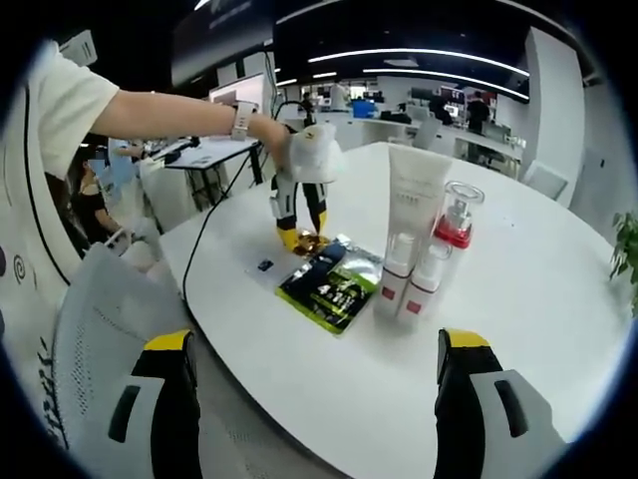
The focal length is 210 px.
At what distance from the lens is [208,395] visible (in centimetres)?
17.1

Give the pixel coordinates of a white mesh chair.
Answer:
[110, 329]

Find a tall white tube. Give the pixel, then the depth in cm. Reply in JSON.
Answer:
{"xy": [417, 190], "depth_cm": 17.7}

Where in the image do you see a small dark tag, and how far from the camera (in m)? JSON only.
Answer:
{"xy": [264, 266], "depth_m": 0.336}

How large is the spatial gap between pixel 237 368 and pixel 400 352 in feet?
0.611

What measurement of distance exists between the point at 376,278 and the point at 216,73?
5.251 m

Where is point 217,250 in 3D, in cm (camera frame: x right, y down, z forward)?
(-19.1, 2.0, 38.2)

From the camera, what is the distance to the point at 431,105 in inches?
134.06

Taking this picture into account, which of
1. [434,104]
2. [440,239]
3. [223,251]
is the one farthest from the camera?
[434,104]

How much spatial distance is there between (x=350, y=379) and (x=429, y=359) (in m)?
0.093

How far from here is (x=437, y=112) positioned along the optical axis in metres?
3.142

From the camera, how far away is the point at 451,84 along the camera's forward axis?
2.901m

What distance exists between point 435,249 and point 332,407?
0.588 feet

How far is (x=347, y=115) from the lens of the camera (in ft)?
8.915

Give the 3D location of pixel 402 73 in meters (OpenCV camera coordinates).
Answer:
(1.970, -3.813, 3.391)

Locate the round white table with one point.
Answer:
(517, 298)

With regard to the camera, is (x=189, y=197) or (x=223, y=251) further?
(x=189, y=197)

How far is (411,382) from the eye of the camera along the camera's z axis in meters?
0.170

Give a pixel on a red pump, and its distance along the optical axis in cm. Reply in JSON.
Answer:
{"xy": [457, 226], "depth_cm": 16.1}

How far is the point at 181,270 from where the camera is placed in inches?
13.42

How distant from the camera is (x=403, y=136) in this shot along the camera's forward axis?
2443 millimetres

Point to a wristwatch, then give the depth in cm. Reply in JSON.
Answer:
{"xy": [238, 120], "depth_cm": 23.7}

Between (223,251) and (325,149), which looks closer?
(325,149)
